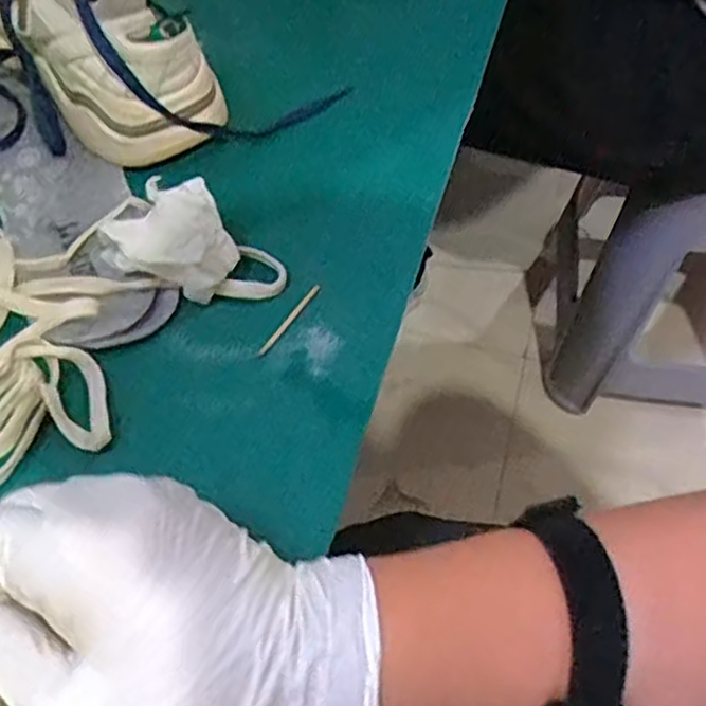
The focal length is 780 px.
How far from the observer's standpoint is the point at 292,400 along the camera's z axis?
378 millimetres

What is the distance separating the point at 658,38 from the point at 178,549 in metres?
0.673

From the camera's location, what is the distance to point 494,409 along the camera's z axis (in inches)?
47.67

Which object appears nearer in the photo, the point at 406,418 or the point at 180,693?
the point at 180,693

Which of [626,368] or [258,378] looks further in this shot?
[626,368]

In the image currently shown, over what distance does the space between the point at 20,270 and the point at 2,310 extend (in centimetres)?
2.4

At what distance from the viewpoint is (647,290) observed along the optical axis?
4.426 ft

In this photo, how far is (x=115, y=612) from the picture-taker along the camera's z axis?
0.250 meters

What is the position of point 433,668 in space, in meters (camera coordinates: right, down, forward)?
(0.028, 0.110, 0.273)

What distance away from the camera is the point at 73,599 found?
24.8 cm

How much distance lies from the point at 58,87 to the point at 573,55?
21.16 inches

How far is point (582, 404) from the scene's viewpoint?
1.193 metres

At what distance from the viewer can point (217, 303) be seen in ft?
1.337

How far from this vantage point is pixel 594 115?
0.826 m

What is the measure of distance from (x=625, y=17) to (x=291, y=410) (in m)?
0.554

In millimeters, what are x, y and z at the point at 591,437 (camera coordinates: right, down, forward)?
(370, 131, 1190)

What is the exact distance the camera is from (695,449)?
45.83 inches

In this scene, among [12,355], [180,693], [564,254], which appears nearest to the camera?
[180,693]

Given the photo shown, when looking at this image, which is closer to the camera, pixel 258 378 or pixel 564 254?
pixel 258 378

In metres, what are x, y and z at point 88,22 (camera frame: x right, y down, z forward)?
(-0.138, -0.173, 0.411)

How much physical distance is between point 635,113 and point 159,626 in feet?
2.433

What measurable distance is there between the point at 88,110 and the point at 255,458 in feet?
0.752

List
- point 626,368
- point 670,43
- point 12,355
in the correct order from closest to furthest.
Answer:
point 12,355, point 670,43, point 626,368
